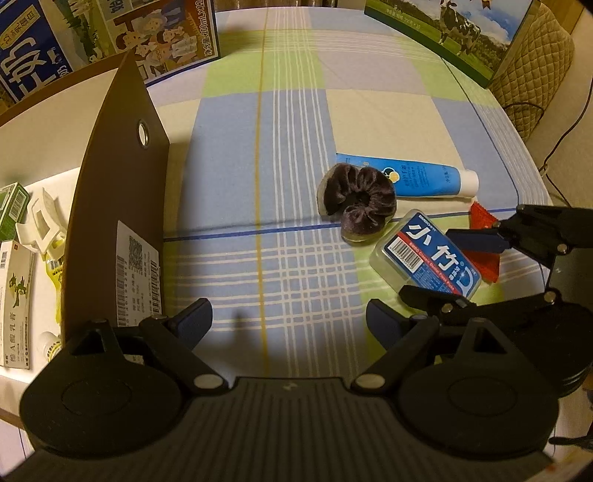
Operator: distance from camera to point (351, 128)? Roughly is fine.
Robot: 27 cm
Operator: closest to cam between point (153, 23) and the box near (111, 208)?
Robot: the box near (111, 208)
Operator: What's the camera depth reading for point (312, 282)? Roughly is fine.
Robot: 21 cm
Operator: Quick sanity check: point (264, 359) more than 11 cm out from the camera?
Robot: yes
